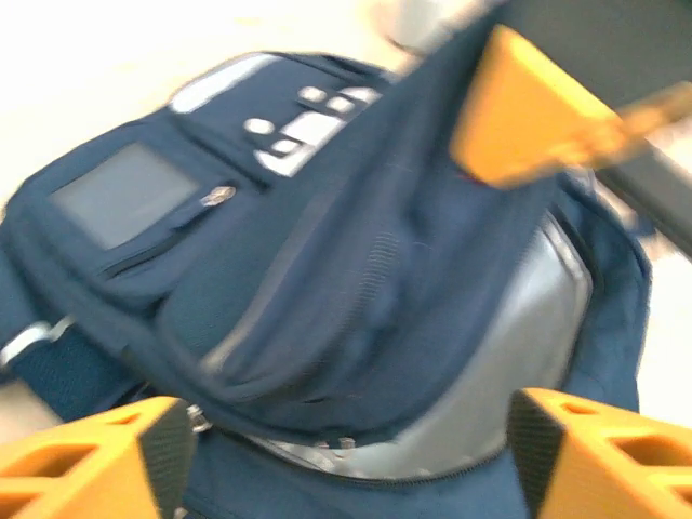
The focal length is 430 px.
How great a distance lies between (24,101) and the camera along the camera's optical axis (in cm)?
43.0

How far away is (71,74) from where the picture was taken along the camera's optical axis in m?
0.46

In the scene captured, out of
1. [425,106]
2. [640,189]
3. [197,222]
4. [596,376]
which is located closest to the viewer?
[425,106]

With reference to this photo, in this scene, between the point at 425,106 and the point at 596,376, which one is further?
the point at 596,376

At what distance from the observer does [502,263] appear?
0.478ft

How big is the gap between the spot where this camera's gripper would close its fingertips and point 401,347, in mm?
63

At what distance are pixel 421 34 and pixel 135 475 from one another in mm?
583

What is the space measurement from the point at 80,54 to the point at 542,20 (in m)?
0.54

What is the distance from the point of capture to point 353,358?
0.506 ft

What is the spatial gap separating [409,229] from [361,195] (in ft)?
0.07

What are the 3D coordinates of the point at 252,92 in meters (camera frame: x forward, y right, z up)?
(0.374, -0.079, 0.148)

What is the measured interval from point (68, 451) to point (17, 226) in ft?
0.92

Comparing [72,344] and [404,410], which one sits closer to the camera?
[404,410]

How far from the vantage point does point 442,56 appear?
11.7cm

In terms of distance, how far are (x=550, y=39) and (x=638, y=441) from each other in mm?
93

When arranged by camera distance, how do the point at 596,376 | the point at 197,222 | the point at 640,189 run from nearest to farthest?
1. the point at 596,376
2. the point at 197,222
3. the point at 640,189

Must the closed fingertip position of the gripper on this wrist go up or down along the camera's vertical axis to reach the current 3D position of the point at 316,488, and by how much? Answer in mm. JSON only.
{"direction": "down", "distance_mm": 89}

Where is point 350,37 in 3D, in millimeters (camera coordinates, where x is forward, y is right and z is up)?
(563, 12, 297)

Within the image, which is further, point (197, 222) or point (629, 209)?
point (629, 209)

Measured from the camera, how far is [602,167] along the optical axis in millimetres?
450

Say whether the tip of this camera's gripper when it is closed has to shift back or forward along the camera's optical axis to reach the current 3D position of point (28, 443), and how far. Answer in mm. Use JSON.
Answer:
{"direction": "back", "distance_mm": 22}

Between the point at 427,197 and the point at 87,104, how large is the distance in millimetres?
441

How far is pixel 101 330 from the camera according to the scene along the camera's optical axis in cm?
25.0

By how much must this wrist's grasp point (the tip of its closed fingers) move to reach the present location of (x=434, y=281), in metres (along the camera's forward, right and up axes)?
(0.057, 0.031, 0.027)

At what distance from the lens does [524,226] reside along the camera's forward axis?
0.15 metres

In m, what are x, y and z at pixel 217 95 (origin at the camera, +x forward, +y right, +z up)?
(0.368, -0.108, 0.143)

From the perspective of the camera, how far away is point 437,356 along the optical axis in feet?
0.48
